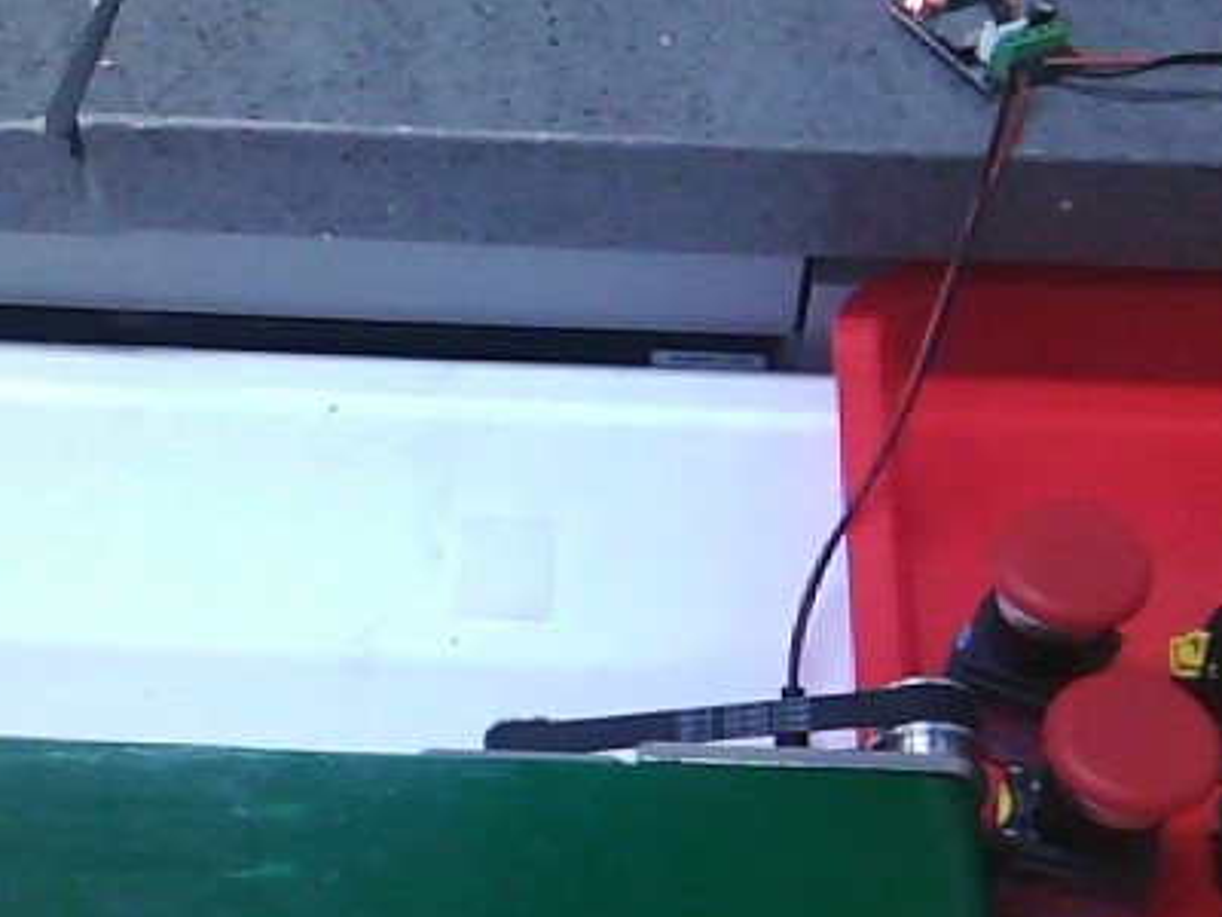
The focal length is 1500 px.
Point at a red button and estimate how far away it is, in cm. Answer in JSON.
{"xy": [1128, 744], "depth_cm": 33.0}
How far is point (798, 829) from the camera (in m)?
0.330
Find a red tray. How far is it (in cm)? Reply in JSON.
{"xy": [1211, 408], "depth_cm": 48.4}
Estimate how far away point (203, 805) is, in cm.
33.6
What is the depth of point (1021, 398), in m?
0.490
